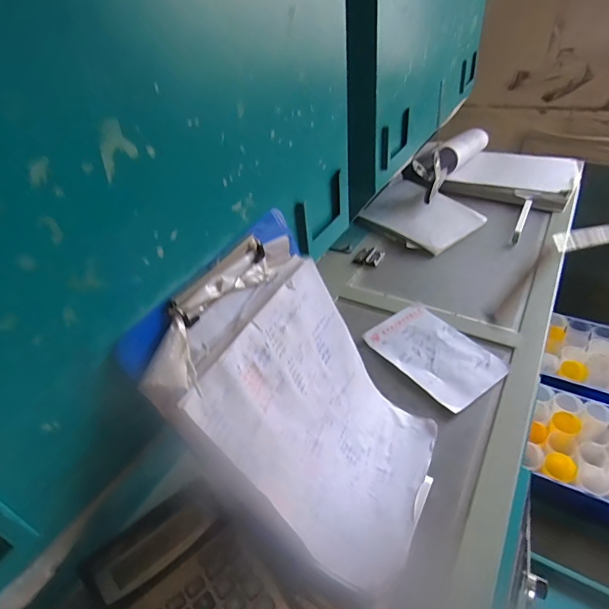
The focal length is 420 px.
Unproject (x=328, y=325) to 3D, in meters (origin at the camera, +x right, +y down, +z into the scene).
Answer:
(0.027, 0.023, 0.460)

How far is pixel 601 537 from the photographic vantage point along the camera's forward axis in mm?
847

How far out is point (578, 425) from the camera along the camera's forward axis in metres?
0.964

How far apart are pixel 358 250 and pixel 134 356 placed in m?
0.613

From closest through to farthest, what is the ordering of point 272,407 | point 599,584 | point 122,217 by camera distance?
point 122,217
point 272,407
point 599,584

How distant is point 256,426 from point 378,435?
0.189 meters

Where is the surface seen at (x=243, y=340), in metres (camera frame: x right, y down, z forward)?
(-0.054, 0.031, 0.368)

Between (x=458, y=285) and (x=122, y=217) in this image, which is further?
(x=458, y=285)

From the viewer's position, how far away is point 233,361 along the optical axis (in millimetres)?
354

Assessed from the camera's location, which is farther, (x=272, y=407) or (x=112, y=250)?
(x=272, y=407)

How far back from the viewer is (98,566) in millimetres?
415

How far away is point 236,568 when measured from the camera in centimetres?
41.5

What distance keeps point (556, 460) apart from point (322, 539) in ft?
2.407

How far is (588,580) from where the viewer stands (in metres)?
0.800

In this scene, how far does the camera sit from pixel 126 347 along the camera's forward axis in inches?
11.73

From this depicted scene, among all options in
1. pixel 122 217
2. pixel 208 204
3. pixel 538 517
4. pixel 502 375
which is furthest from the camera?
pixel 538 517

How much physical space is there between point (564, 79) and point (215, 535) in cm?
152.9

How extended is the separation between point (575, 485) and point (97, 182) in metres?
1.025

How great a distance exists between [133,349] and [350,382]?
0.268m

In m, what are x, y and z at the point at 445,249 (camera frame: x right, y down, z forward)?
(0.283, -0.111, 0.839)

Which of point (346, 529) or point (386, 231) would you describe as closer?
point (346, 529)

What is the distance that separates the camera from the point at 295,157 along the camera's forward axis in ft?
1.449

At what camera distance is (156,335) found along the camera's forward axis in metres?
0.314
